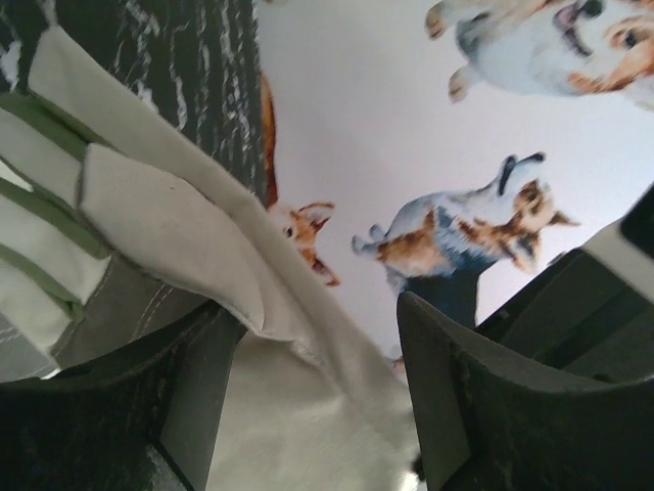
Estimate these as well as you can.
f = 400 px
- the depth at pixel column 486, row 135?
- The depth is 59 centimeters.
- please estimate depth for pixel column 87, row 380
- I'd say 7 centimeters.
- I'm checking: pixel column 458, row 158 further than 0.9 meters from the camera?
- No
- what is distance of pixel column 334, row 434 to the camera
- The camera is 15 centimeters from pixel column 334, row 434.
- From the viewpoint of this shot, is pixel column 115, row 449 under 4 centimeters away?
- No
